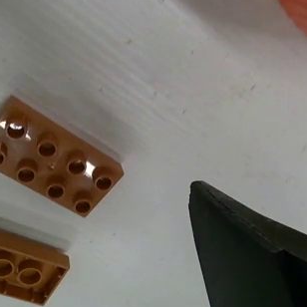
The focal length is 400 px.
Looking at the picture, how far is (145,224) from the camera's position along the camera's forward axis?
0.716ft

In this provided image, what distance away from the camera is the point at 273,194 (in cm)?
23.1

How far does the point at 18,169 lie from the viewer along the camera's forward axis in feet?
0.556

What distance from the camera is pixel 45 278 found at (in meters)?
0.209

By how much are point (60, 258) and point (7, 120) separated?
82 mm

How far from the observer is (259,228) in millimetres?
102

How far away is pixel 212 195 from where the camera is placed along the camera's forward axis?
130 mm

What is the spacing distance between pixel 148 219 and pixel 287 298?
0.460ft

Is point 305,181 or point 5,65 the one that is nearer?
point 5,65

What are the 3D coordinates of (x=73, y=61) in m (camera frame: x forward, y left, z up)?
(0.162, 0.034, 0.039)

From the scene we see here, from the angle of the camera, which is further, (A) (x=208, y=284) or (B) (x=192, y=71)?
(B) (x=192, y=71)

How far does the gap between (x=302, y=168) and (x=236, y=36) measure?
0.089m

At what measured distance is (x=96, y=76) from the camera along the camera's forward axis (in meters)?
0.168

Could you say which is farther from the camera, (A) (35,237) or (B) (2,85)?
(A) (35,237)

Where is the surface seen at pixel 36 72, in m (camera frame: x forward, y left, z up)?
(0.160, 0.049, 0.034)

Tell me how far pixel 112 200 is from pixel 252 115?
0.082 meters

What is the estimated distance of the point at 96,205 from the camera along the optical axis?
193 mm
